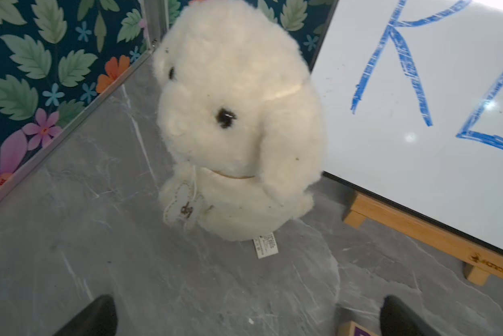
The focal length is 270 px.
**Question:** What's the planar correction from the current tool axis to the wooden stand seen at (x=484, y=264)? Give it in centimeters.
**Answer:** Right 24.8 centimeters, down 13.9 centimeters.

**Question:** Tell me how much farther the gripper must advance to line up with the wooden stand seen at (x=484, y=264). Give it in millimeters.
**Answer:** Around 146 millimeters.

